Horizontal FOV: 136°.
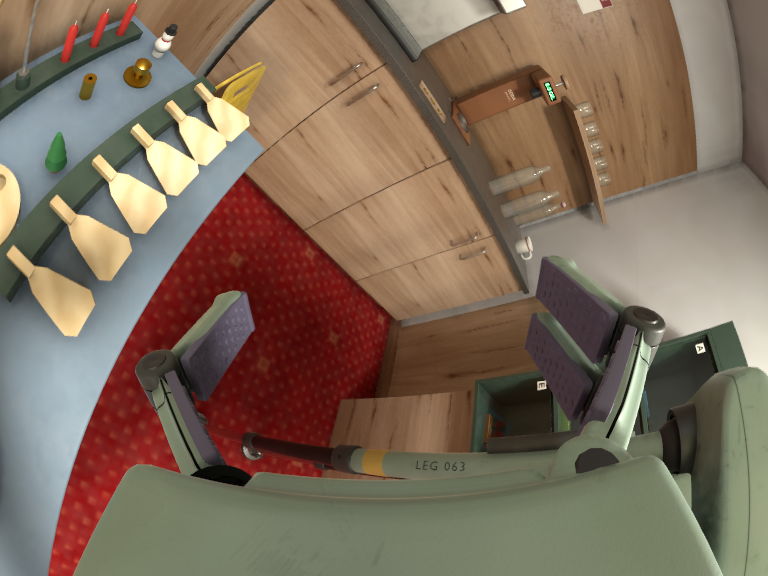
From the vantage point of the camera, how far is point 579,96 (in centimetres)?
113.3

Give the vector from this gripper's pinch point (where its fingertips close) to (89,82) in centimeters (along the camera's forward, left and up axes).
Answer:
(9.3, 36.8, 26.3)

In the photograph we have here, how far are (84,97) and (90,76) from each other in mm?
30

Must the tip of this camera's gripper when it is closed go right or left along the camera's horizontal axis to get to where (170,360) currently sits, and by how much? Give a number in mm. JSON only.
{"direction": "left", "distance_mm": 68}

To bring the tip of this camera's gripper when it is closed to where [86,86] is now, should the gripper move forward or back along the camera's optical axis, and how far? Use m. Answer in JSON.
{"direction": "forward", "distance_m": 0.094}

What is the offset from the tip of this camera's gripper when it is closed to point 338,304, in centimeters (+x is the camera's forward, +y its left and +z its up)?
(154.6, 24.0, -7.8)

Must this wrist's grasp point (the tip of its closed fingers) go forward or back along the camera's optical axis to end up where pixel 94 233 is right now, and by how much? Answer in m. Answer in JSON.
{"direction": "forward", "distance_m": 0.103}

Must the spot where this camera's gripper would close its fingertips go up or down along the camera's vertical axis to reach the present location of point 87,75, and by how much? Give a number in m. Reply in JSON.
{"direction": "up", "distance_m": 0.274}

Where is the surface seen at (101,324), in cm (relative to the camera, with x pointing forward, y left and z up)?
(25.1, 29.9, -3.9)

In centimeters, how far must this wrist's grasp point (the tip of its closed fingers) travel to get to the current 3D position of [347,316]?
159.9

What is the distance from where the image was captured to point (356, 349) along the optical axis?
1702 mm

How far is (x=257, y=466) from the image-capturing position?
1048 millimetres

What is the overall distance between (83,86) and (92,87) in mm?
14

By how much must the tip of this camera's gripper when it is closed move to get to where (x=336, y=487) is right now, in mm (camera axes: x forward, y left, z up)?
(-91, 10, -20)

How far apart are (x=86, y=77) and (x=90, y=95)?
0.03m

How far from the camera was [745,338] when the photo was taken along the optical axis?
69.1cm

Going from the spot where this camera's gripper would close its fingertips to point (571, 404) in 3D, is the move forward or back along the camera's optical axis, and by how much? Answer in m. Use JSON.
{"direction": "back", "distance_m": 0.037}

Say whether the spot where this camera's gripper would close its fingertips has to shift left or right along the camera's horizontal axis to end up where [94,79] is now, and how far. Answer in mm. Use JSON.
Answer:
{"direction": "left", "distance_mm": 367}

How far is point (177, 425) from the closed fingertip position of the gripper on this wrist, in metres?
0.09

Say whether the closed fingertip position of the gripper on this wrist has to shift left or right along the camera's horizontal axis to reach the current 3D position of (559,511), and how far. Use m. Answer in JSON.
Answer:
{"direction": "right", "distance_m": 0.018}
